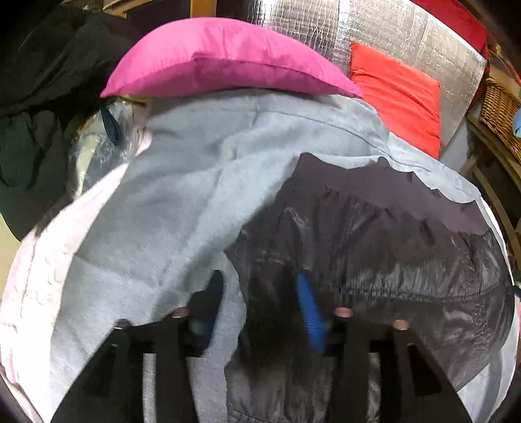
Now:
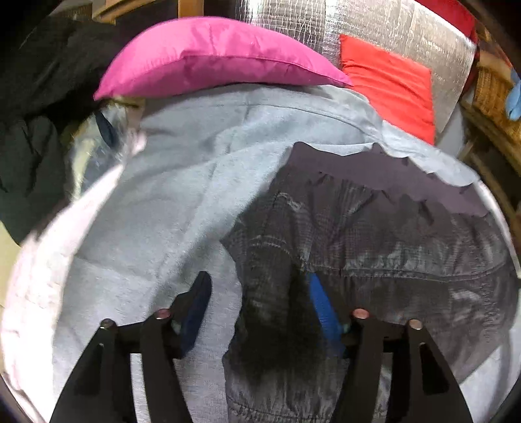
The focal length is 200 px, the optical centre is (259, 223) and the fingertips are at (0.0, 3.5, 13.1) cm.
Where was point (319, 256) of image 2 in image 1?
[320, 274]
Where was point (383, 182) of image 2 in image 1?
[386, 198]
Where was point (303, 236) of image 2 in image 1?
[306, 253]
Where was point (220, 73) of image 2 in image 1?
[230, 77]
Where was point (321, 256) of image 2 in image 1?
[322, 273]
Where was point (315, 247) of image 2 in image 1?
[317, 264]
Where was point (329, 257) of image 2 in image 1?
[330, 274]
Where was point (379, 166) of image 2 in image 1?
[384, 181]
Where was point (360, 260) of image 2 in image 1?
[360, 279]
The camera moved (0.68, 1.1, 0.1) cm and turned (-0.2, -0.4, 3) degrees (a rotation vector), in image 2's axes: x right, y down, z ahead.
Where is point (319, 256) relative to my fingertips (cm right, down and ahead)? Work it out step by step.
Same point in image 1: (320, 274)
Lens distortion: small
Corrected for the turn = (320, 274) rotated by (0.2, 0.4, -3) degrees = (324, 270)
Parallax in y = 270 − 256 = 14 px
Pixels from centre = 270 − 223 = 47 px
Depth = (focal length × move down − pixels from centre × move ahead) / parallax = (200 × 1.1 − 47 × 0.1) / 14 = (220 − 4.7) / 14 = 215.3 / 14 = 15.4 cm
Right of the camera ≈ 4.8 cm
Down from the camera ≈ 2.7 cm
Offset = (right, down, depth) − fingertips = (4.8, 2.7, 15.4) − (0.0, 3.5, 13.1) = (4.8, -0.8, 2.3) cm
Is that point where the fingertips would close? no
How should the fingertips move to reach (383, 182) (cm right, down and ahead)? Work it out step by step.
Same point in image 1: (386, 198)
Lens distortion: too large to triangulate
Depth ≈ 23.7 cm
Right of the camera ≈ 17.3 cm
Down from the camera ≈ -5.7 cm
Offset = (right, down, depth) − fingertips = (17.3, -5.7, 23.7) − (0.0, 3.5, 13.1) = (17.3, -9.2, 10.6) cm
Is that point where the fingertips would close? no
